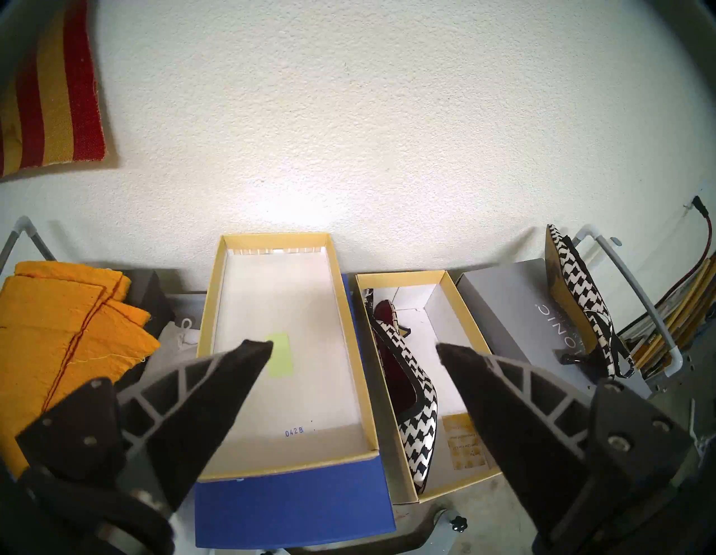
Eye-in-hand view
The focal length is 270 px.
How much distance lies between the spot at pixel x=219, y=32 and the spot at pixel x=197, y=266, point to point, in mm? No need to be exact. It comes to 322 millimeters.
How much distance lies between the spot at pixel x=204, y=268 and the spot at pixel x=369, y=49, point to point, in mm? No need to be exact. It comes to 373 millimeters.
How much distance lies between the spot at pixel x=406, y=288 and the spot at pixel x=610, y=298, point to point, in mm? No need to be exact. It comes to 858 millimeters.
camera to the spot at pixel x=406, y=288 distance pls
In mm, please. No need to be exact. About 429 millimeters from the camera.
